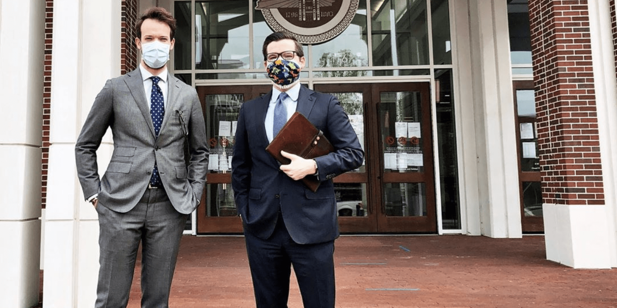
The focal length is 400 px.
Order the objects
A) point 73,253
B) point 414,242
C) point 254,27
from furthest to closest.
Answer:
point 254,27
point 414,242
point 73,253

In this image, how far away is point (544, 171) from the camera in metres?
5.34

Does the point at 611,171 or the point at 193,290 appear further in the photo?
the point at 611,171

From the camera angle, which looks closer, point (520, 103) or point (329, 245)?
point (329, 245)

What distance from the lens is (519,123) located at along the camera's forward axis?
7750 mm

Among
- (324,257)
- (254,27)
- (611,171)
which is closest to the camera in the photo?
(324,257)

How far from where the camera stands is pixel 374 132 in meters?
7.88

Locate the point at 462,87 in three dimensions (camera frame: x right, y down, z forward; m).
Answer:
(3.03, -1.31, 7.83)

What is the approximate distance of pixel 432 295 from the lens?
3701 mm

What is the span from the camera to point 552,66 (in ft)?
16.7

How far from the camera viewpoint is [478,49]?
300 inches

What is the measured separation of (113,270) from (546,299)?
3.57 metres

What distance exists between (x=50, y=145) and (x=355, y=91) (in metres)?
5.78

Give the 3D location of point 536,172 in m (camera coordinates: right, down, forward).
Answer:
(4.36, 0.35, 7.61)

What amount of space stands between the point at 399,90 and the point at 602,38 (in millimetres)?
3518

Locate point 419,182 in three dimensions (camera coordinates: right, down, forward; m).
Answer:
(2.18, 0.55, 7.82)

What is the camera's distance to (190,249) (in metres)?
6.26

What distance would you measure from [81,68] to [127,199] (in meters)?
2.07

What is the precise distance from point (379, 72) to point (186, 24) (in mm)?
4058

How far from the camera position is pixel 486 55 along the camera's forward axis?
7.46 m

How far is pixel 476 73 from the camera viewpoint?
303 inches

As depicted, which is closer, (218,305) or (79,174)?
(79,174)

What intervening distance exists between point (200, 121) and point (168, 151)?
278mm
